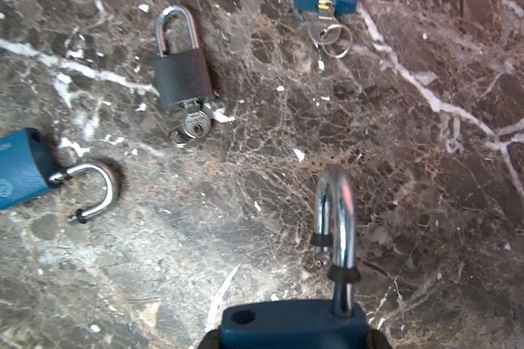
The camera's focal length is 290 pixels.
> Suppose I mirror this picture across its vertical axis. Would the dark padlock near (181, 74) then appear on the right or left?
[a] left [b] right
b
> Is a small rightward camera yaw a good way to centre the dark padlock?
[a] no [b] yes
a
